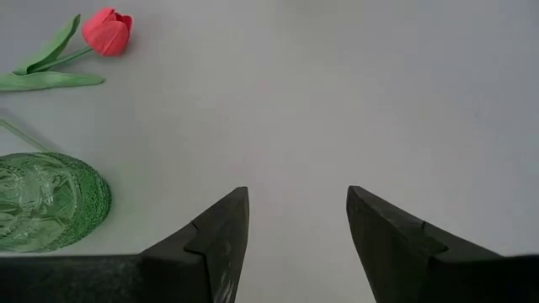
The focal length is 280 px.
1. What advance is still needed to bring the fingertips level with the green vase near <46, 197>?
~6.0cm.
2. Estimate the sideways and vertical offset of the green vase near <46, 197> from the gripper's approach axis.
Left by 15.8cm, down by 3.4cm.
